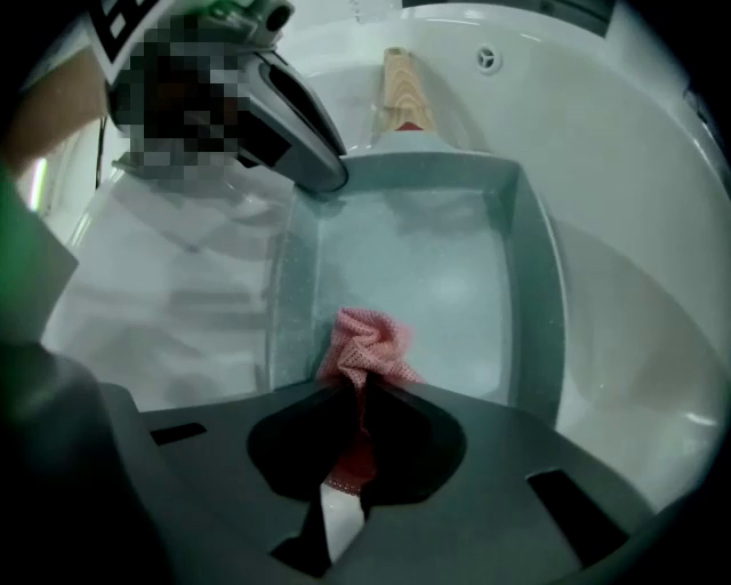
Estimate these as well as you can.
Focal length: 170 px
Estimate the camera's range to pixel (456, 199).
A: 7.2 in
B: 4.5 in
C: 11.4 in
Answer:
B
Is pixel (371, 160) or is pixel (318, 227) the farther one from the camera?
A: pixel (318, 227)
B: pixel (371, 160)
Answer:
A
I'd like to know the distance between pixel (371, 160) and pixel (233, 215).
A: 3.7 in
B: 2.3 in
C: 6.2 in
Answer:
C
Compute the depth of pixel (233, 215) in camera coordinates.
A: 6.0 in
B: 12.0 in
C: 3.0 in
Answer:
A
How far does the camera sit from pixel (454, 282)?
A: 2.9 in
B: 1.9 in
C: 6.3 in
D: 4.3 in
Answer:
D
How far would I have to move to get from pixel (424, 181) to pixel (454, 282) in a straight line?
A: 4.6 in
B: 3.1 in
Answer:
B
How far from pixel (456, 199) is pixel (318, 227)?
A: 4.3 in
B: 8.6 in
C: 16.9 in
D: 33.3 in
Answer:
A
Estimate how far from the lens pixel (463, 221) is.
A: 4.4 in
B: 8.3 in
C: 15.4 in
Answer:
A
